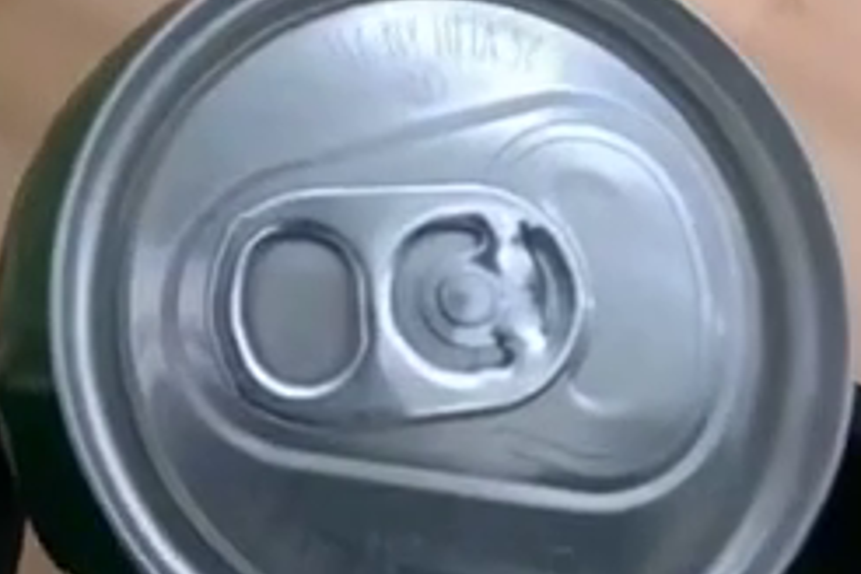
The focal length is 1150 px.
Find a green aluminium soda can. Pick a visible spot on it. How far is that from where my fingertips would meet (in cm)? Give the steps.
Where the fingertips would meet: at (394, 384), depth ≈ 10.9 cm
Green aluminium soda can: at (418, 351), depth ≈ 7.8 cm
Ahead = object depth − fingertip depth = 7.8 − 10.9 = -3.1 cm
Right of the fingertips ≈ -0.1 cm
Down from the fingertips ≈ -0.8 cm
Distance = √(ahead² + right² + down²) = √((-3.1)² + (-0.1)² + (-0.8)²) = 3.2 cm
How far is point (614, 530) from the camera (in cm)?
7.7
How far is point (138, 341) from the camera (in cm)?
7.7
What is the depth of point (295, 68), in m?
0.082
